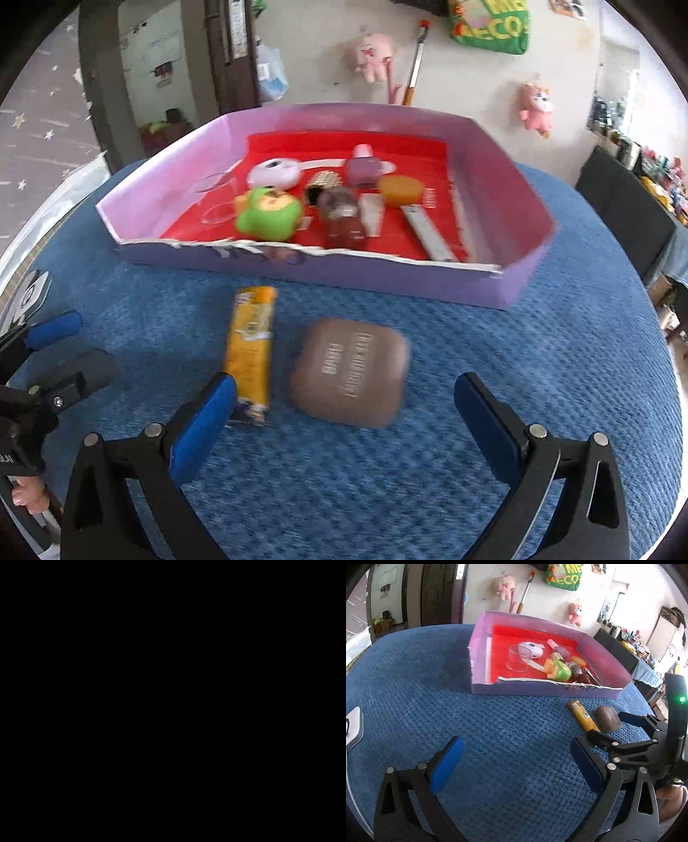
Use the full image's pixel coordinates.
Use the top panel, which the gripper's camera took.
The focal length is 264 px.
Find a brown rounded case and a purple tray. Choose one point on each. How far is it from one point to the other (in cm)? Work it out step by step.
Brown rounded case: at (349, 372), depth ≈ 10.6 cm
Purple tray: at (387, 273), depth ≈ 13.1 cm
Difference across the image ≈ 4.7 cm
Depth difference = 13.1 − 10.6 = 2.5 cm
Distance = √(difference across the image² + depth difference²) = √(4.7² + 2.5²) = 5.3 cm
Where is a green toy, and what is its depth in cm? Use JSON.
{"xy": [267, 212], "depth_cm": 15.6}
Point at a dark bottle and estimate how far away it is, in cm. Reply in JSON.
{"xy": [344, 215], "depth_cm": 16.7}
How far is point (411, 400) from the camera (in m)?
0.114
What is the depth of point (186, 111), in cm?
260.6
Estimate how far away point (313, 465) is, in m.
0.097
